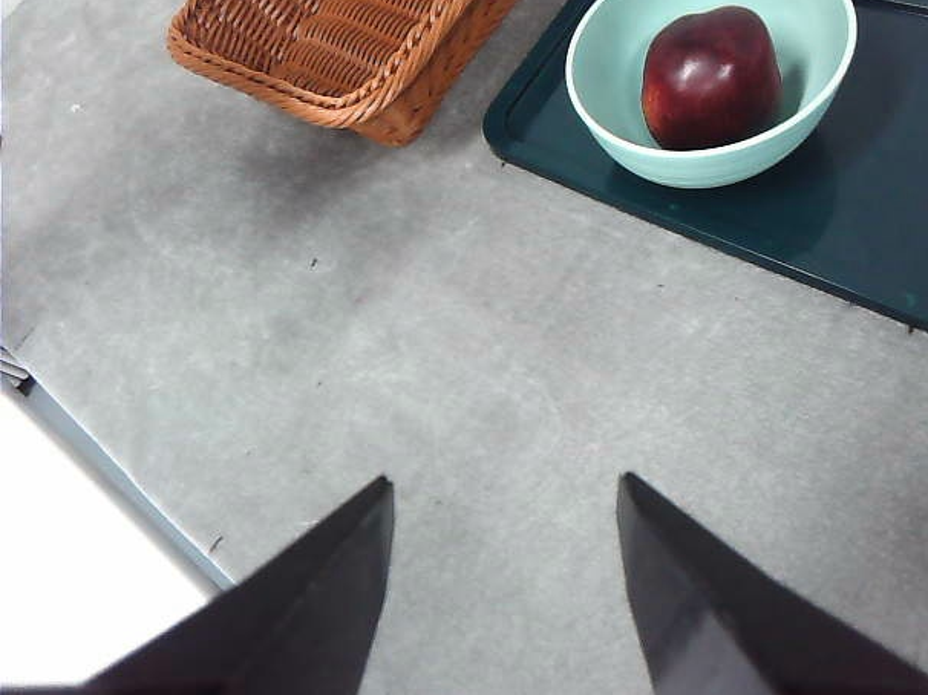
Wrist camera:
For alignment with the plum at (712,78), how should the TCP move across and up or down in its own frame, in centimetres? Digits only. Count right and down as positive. (+8.8, -6.6)
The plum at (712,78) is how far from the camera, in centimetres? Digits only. 29.2
